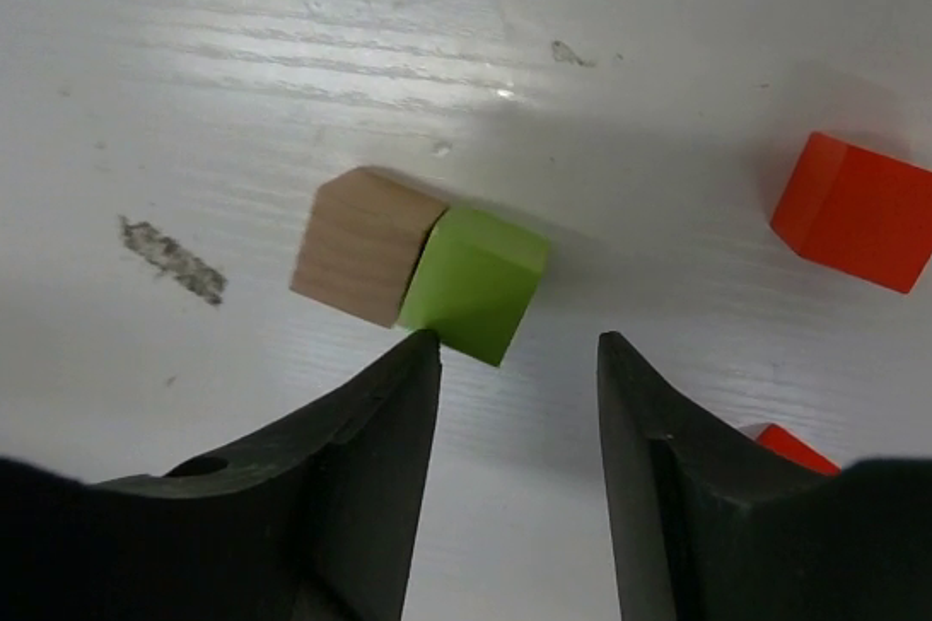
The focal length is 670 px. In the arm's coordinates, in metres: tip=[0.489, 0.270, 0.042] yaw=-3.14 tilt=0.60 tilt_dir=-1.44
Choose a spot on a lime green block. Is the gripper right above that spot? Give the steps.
Lime green block: pixel (480, 268)
Where the gripper would land: (516, 345)
Offset right in the image: about -0.007 m
Offset up in the image: about 0.018 m
Image right, in the arm's axes = (cos(yaw), sin(yaw)) = (cos(-3.14), sin(-3.14)) = (-1.000, -0.002)
Image up, in the arm's axes = (-sin(yaw), cos(yaw)) = (0.002, -1.000)
Move = offset right * image right + offset up * image up = -0.007 * (-1.000, -0.002) + 0.018 * (0.002, -1.000) = (0.007, -0.018) m
Goal = tip + move = (0.489, 0.270) + (0.007, -0.018) = (0.496, 0.252) m
Length of the move = sqrt(0.007^2 + (-0.018)^2) = 0.019 m
Lined up (within 0.02 m)? 0.019 < 0.02, so yes
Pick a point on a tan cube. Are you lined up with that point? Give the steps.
Tan cube: pixel (369, 222)
Where the gripper would land: (516, 345)
Offset right in the image: about -0.030 m
Offset up in the image: about 0.028 m
Image right, in the arm's axes = (cos(yaw), sin(yaw)) = (cos(-3.14), sin(-3.14)) = (-1.000, -0.002)
Image up, in the arm's axes = (-sin(yaw), cos(yaw)) = (0.002, -1.000)
Move = offset right * image right + offset up * image up = -0.030 * (-1.000, -0.002) + 0.028 * (0.002, -1.000) = (0.030, -0.028) m
Goal = tip + move = (0.489, 0.270) + (0.030, -0.028) = (0.519, 0.242) m
Length of the move = sqrt(0.030^2 + (-0.028)^2) = 0.041 m
Lined up (within 0.02 m)? 0.041 >= 0.02, so no
